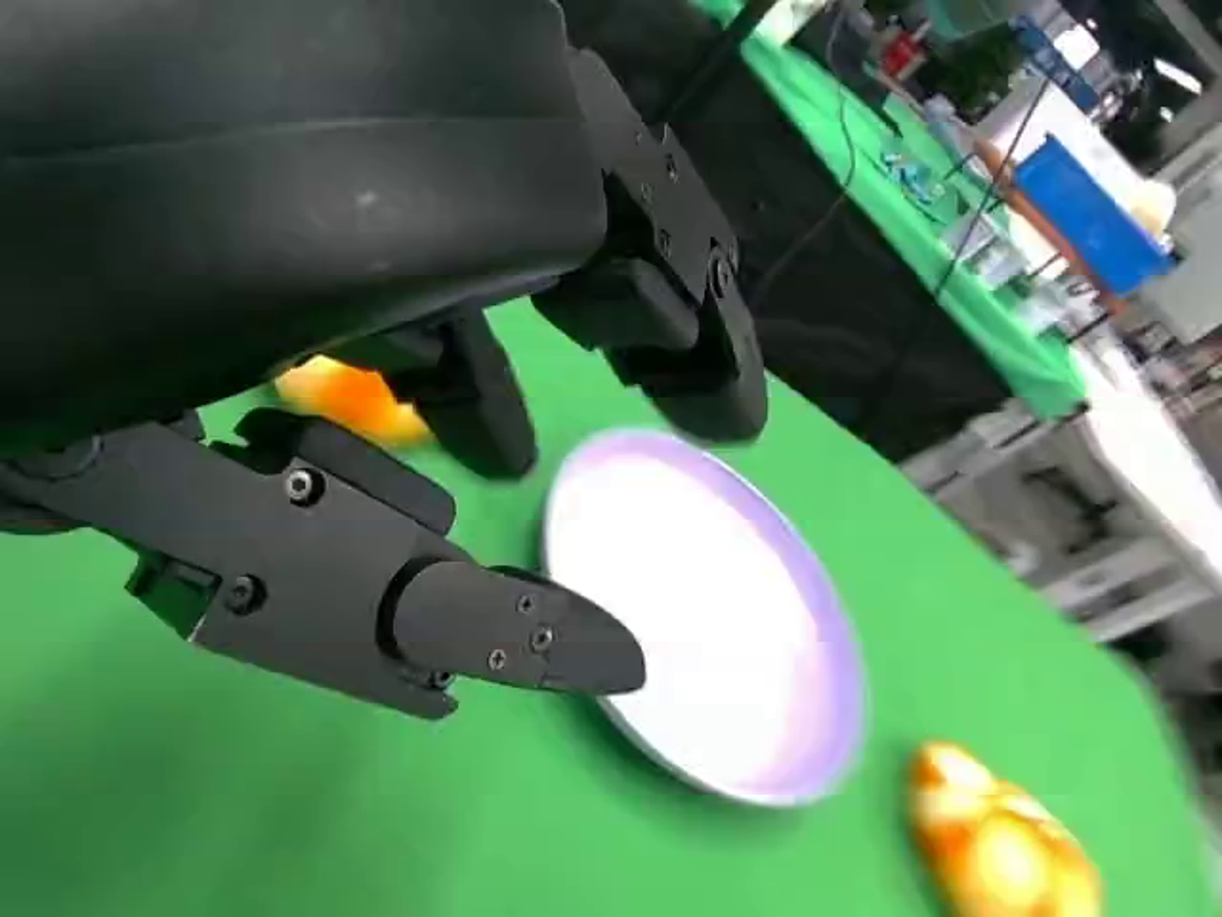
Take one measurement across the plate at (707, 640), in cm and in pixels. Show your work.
Physical size ≈ 19.1 cm
Opposite edges: (632, 430), (781, 807)
Apparent size = √((781 - 632)² + (807 - 430)²) = 405 px
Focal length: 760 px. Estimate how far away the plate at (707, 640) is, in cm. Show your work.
Depth = focal length · physical size / apparent size = 760 · 19.1 / 405 = 35.8 cm
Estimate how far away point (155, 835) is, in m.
0.20
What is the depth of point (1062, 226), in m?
0.95
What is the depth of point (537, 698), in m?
0.29
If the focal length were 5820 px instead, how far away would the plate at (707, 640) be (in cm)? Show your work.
Depth = focal length · physical size / apparent size = 5820 · 19.1 / 405 = 274.5 cm
